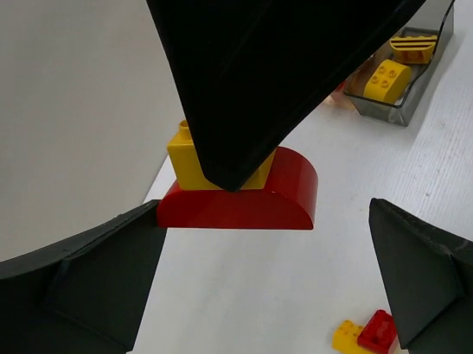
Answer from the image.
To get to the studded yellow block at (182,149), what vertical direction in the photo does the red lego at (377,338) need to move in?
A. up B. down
A
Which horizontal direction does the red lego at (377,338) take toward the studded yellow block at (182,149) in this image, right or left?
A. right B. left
B
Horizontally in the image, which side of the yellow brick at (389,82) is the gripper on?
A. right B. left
B
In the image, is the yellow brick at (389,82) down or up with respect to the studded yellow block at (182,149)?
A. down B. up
B
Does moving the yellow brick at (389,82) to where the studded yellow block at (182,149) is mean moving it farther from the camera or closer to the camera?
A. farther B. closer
B
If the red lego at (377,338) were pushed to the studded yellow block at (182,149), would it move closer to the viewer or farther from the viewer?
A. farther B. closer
B
